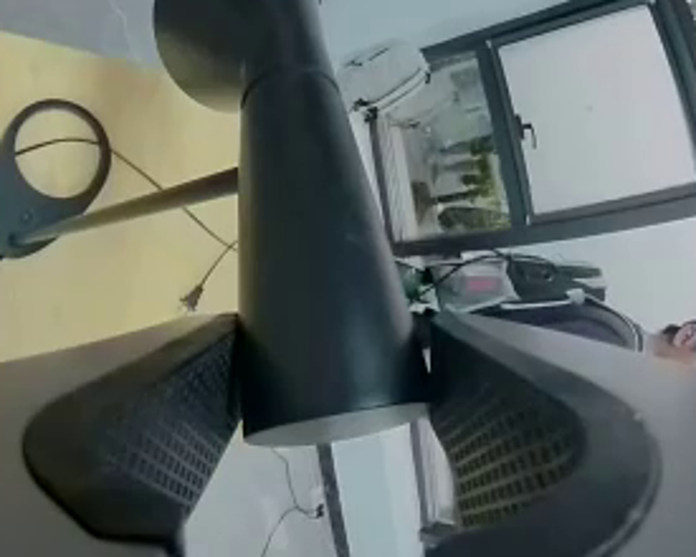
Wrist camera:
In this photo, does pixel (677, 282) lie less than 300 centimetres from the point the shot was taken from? Yes
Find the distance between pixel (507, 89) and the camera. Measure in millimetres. ~1462 millimetres
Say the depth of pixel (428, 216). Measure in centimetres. ~188.5 centimetres
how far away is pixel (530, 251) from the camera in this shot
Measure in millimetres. ~1601 millimetres
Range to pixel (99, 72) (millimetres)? ~432 millimetres
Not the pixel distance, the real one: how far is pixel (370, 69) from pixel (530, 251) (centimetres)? ~106.5 centimetres
